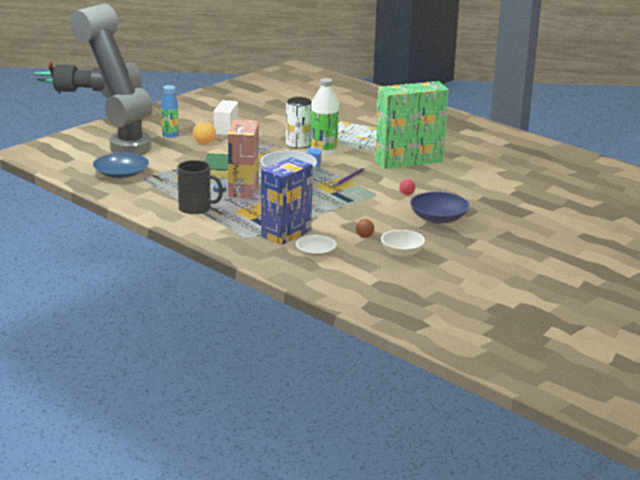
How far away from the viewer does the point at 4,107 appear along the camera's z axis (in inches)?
205.62

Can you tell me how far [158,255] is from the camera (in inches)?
158.80

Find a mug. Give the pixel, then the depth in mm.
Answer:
(196, 187), 2860 mm

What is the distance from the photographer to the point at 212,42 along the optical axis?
5.62 metres

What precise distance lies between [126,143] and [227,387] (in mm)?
701

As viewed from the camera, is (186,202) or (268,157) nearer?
(186,202)

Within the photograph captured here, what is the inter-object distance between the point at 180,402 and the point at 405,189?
0.83m

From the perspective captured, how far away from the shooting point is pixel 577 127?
203.31 inches

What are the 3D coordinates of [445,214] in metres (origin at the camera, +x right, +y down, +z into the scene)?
(0.291, -0.059, 2.912)

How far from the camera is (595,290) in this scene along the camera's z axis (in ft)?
8.53

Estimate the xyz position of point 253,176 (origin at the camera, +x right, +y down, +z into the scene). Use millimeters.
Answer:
(-156, -149, 2952)

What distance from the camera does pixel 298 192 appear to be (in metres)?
2.74

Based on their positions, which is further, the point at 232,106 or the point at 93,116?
the point at 93,116

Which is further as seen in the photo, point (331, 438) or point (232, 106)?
point (232, 106)

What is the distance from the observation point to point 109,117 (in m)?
3.18

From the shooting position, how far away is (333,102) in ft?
10.42

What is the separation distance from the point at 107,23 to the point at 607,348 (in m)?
1.52

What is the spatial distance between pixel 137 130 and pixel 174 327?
0.69 meters
